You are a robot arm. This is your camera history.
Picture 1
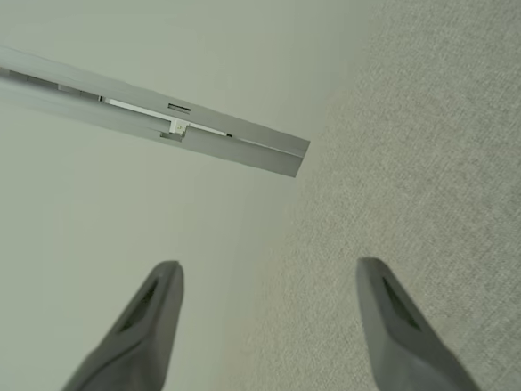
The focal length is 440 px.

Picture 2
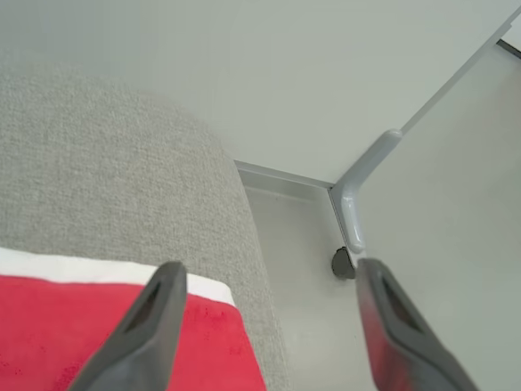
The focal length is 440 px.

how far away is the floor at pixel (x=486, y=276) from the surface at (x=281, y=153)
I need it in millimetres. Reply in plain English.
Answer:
Straight-line distance, the surface at (x=281, y=153) to the floor at pixel (x=486, y=276): 763 millimeters.
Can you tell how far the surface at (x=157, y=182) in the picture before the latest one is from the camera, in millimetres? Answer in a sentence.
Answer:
The camera is separated from the surface at (x=157, y=182) in the picture before the latest one by 780 millimeters.
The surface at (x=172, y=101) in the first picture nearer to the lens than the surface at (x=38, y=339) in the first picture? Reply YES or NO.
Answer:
YES
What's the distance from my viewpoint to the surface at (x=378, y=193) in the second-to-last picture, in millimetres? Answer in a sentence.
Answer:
The surface at (x=378, y=193) in the second-to-last picture has a depth from the camera of 271 millimeters.
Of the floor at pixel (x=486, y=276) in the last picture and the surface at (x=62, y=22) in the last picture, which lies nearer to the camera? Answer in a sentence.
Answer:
Of the two, the floor at pixel (x=486, y=276) in the last picture and the surface at (x=62, y=22) in the last picture, the one nearest the camera is the surface at (x=62, y=22) in the last picture.
